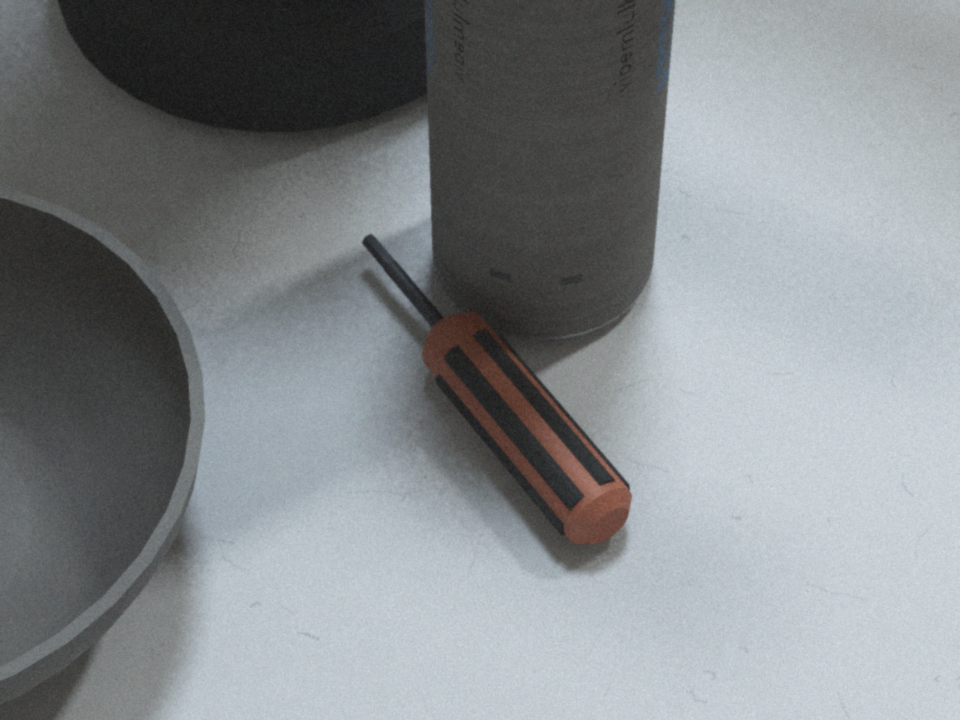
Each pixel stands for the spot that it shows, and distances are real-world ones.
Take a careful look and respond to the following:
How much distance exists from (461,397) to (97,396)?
0.268 feet

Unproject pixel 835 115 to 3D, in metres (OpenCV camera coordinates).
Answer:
(0.090, -0.062, 0.617)

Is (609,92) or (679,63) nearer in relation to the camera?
(609,92)

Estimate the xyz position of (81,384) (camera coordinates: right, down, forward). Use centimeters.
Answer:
(-9.0, 0.6, 55.0)

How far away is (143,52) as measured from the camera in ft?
1.96

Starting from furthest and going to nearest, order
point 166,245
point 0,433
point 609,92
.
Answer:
point 166,245, point 0,433, point 609,92

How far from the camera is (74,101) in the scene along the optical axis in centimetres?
62.1

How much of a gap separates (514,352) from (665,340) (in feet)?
0.13

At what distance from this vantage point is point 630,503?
0.54 m

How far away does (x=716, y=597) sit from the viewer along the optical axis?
1.744ft

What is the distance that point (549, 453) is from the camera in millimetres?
534

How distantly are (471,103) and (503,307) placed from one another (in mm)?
65

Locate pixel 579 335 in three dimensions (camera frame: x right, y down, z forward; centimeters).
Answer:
(2.3, -0.6, 57.5)

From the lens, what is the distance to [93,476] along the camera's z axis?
542 millimetres

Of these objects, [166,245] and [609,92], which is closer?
[609,92]

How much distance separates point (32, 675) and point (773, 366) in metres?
0.19

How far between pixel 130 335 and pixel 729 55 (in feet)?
0.60

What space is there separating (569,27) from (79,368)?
0.469 feet

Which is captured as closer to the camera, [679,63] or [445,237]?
[445,237]

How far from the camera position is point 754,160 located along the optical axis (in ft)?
1.99

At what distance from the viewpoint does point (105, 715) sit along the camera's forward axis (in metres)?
0.52

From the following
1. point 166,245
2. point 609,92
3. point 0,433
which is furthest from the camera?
point 166,245

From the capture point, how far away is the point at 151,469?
0.53m
